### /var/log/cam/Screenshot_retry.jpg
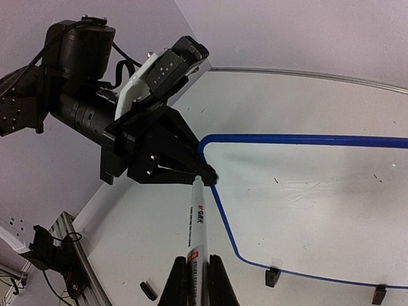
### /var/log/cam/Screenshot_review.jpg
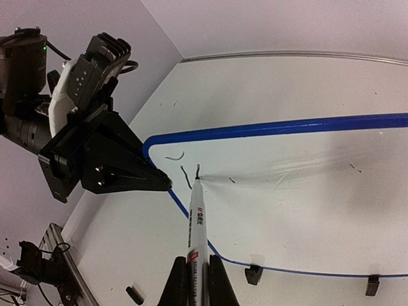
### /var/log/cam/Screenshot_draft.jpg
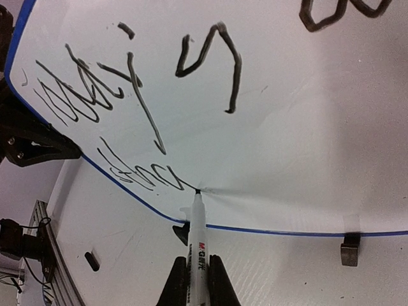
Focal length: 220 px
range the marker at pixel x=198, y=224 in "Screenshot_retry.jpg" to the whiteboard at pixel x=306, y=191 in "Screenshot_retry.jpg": 11 cm.
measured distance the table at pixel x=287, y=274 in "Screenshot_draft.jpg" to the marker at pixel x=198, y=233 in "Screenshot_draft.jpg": 11 cm.
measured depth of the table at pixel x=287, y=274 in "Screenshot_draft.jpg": 16 cm.
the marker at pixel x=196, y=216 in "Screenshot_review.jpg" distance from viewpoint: 12 cm.
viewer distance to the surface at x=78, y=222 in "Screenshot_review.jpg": 55 cm.
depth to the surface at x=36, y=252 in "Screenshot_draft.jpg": 41 cm.
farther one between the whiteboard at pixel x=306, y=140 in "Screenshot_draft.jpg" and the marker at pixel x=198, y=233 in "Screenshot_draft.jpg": The marker.
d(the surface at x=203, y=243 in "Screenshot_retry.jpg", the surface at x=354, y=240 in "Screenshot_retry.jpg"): 17 cm.
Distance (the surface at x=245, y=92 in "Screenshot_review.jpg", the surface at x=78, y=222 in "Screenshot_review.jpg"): 57 cm.
